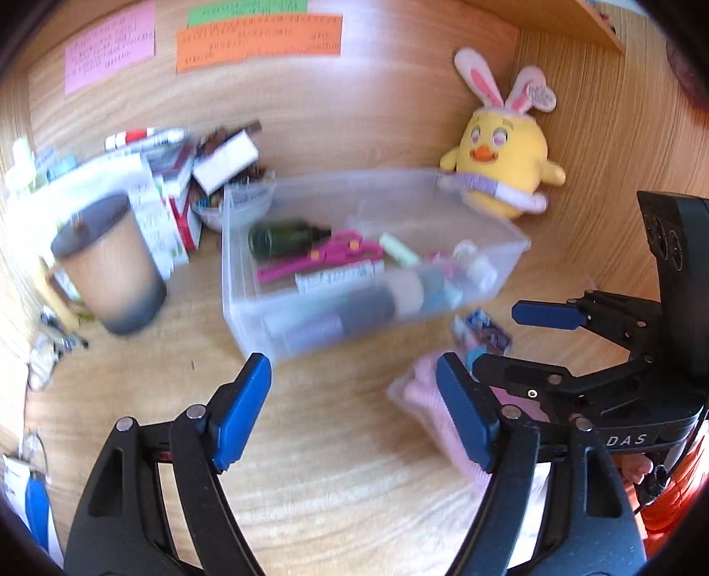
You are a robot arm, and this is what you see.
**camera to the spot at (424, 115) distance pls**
356 mm

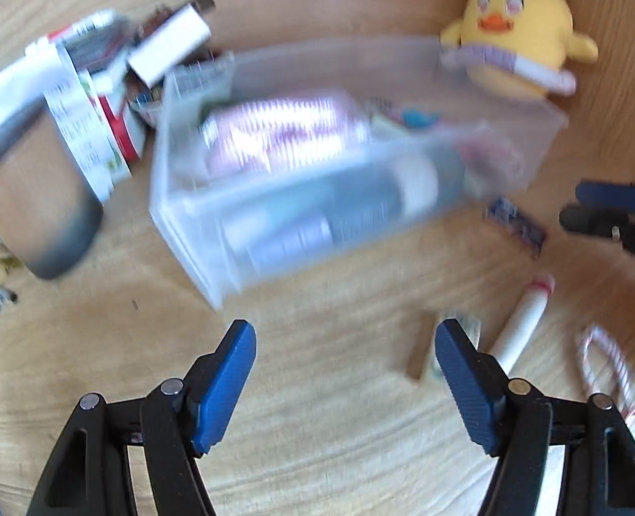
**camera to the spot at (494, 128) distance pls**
134 mm

